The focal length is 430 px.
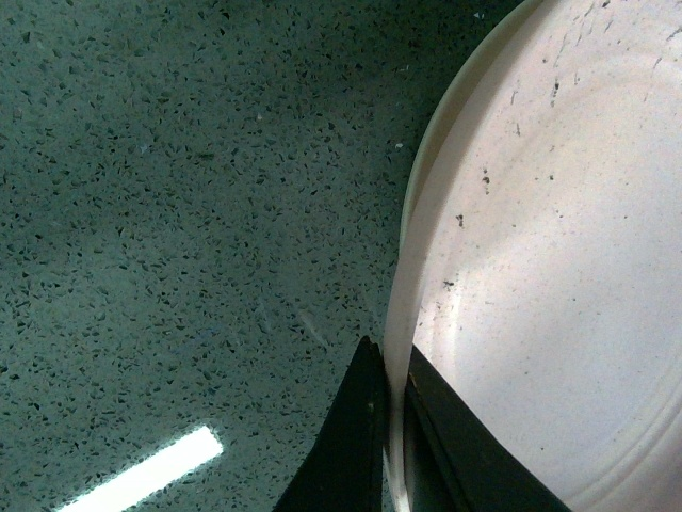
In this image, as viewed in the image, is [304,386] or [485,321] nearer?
[485,321]

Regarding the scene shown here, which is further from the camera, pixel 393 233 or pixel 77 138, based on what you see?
pixel 393 233

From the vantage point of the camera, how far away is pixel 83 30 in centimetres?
14.0

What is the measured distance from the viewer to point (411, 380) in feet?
0.269

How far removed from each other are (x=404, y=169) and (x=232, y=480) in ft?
0.502

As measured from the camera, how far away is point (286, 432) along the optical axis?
0.186 metres

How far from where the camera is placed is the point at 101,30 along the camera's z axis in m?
0.141

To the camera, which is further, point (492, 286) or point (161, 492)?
point (161, 492)

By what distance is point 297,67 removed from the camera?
6.32 inches

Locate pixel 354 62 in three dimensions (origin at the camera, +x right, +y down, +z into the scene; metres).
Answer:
(0.005, -0.078, 0.165)

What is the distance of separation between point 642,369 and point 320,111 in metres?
0.160

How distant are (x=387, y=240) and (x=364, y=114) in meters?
0.052

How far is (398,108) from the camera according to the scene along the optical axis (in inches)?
6.78

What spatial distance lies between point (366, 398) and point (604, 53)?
11.1 centimetres

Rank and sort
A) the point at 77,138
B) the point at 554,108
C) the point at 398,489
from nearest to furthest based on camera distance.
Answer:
the point at 398,489 < the point at 554,108 < the point at 77,138

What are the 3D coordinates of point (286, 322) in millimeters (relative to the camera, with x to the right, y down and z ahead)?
(-23, 25, 177)

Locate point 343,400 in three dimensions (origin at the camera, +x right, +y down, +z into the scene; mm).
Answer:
(1, 25, 77)

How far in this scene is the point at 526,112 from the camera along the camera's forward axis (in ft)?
0.365

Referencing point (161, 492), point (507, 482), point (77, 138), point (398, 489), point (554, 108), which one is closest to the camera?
point (507, 482)

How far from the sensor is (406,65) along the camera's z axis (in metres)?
0.170

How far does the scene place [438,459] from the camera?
0.065m

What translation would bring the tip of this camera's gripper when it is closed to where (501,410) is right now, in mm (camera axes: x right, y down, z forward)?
(43, 26, 35)

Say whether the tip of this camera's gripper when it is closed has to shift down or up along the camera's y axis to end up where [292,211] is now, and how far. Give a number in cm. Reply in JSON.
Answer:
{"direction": "up", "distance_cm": 4.1}

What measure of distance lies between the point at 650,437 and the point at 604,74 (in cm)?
14.7

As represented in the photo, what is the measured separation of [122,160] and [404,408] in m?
0.130

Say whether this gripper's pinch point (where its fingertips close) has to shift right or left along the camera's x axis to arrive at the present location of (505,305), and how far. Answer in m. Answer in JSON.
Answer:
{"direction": "right", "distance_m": 0.042}

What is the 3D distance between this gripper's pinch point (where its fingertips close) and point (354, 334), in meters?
0.085
